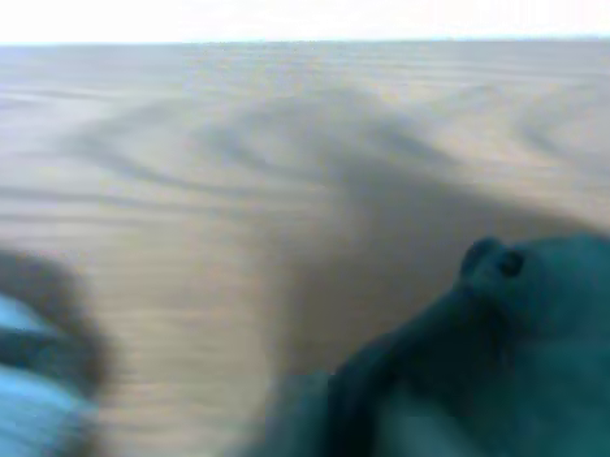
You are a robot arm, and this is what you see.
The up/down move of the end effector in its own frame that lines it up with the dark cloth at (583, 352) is 3.2 inches down.
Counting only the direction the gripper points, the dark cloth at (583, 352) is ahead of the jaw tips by 4.1 inches.
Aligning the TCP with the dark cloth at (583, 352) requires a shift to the right.
